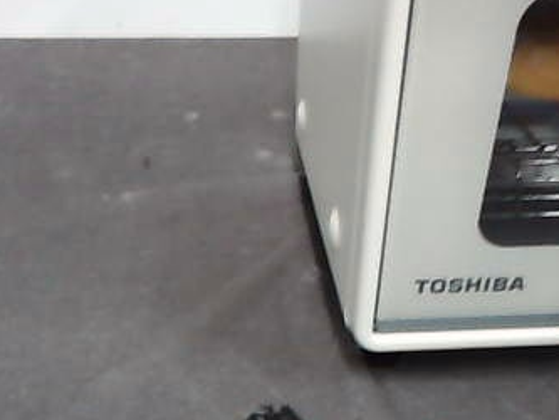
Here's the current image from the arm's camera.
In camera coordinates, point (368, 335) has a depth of 282 mm.
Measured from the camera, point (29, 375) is 310 mm away.
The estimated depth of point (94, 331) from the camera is 336 mm.
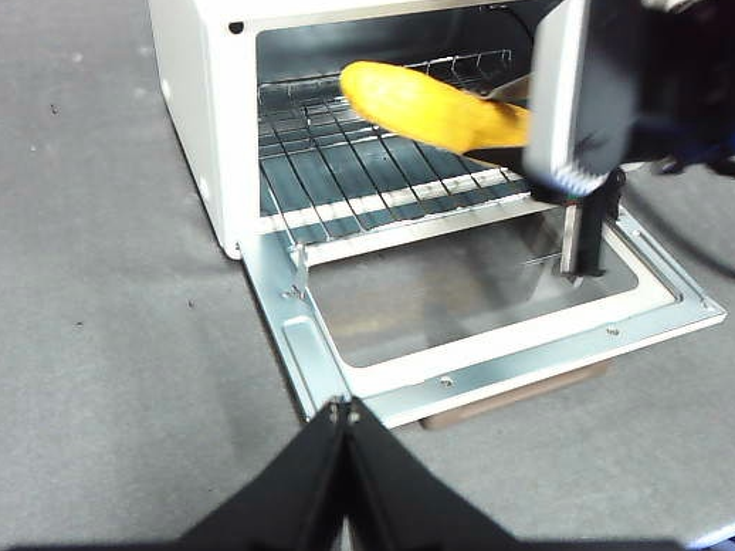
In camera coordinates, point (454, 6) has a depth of 362 mm.
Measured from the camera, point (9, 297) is 433 mm away.
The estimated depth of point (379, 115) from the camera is 295 mm.
